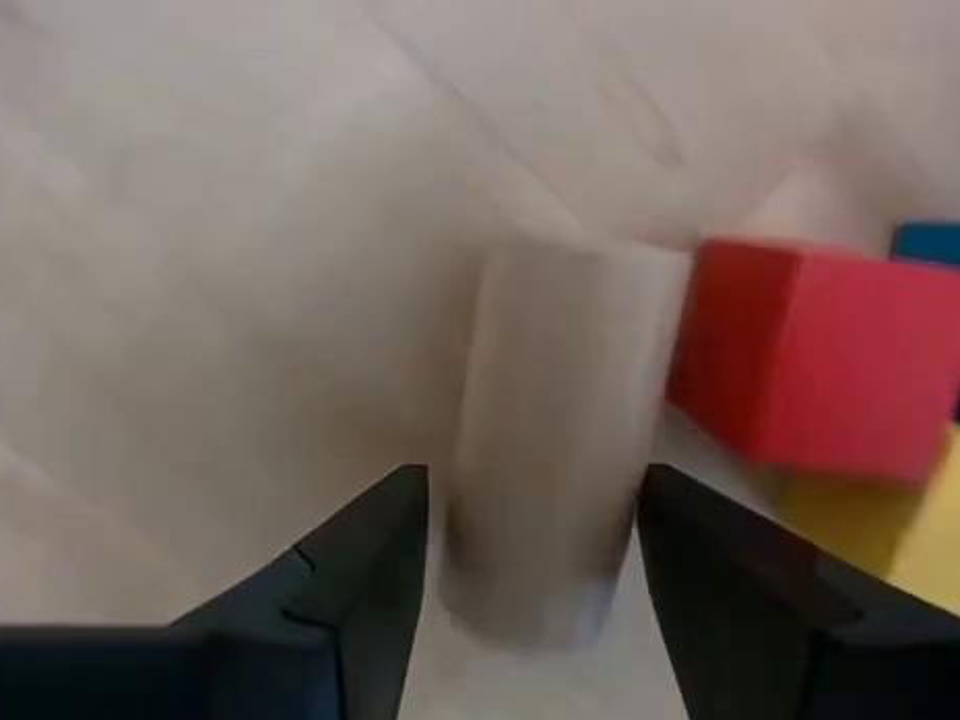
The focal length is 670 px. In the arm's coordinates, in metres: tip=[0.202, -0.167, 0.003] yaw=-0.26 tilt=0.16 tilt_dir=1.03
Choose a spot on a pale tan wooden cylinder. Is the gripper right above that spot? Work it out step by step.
Pale tan wooden cylinder: at (554, 421)
Going straight down, the gripper lands at: (532, 489)
Error right in the image ≈ 0.000 m
Error up in the image ≈ 0.016 m
Image right, in the arm's axes = (cos(yaw), sin(yaw)) = (cos(-0.26), sin(-0.26)) = (0.966, -0.257)
Image up, in the arm's axes = (-sin(yaw), cos(yaw)) = (0.257, 0.966)
Move = error right × image right + error up × image up = 0.000 × (0.966, -0.257) + 0.016 × (0.257, 0.966) = (0.004, 0.015) m
Goal = tip + move = (0.202, -0.167) + (0.004, 0.015) = (0.206, -0.152) m
Distance to move = √(0.004² + 0.015²) = 0.016 m
Lined up (within 0.02 m)? 0.016 < 0.02, so yes
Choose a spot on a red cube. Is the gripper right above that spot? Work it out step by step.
Red cube: at (830, 355)
Going straight down, the gripper lands at: (532, 489)
Error right in the image ≈ 0.037 m
Error up in the image ≈ 0.025 m
Image right, in the arm's axes = (cos(yaw), sin(yaw)) = (cos(-0.26), sin(-0.26)) = (0.966, -0.257)
Image up, in the arm's axes = (-sin(yaw), cos(yaw)) = (0.257, 0.966)
Move = error right × image right + error up × image up = 0.037 × (0.966, -0.257) + 0.025 × (0.257, 0.966) = (0.042, 0.015) m
Goal = tip + move = (0.202, -0.167) + (0.042, 0.015) = (0.244, -0.152) m
Distance to move = √(0.042² + 0.015²) = 0.045 m
Lined up (within 0.02 m)? 0.045 ≥ 0.02, so no
